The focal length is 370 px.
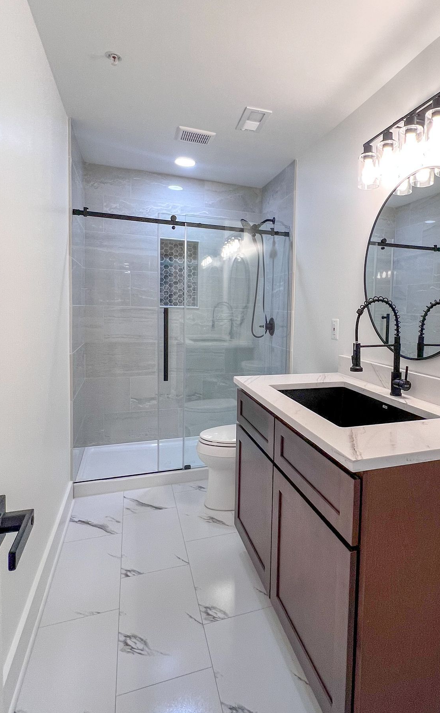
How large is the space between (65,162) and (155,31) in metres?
0.97

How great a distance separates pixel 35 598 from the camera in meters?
1.50

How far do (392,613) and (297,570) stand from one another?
358 millimetres

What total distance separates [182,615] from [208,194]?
2910 millimetres

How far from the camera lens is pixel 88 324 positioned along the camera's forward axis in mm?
3012

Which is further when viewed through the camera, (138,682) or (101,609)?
(101,609)

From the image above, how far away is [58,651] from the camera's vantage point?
1.41m

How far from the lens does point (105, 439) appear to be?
3112 mm

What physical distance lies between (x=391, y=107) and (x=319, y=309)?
1.11m

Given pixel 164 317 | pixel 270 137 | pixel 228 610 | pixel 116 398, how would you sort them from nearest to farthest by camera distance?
1. pixel 228 610
2. pixel 270 137
3. pixel 164 317
4. pixel 116 398

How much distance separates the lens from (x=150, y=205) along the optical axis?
3.03m

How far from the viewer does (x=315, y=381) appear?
5.84 feet

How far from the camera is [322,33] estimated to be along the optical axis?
4.39 feet

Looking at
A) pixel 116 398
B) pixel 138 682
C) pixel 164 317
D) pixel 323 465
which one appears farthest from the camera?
pixel 116 398

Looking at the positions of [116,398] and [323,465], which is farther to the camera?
[116,398]

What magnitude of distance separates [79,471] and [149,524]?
2.37ft

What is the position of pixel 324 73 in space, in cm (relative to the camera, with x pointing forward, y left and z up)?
(157, -47, 129)

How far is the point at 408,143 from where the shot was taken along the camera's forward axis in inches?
56.2

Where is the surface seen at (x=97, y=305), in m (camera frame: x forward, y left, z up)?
(3.03, 1.00, 0.43)

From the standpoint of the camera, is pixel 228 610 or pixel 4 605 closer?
pixel 4 605

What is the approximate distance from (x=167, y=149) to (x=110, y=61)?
937mm

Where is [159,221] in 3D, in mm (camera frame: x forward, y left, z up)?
(2524, 420, 956)

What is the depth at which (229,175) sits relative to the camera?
2.90 m
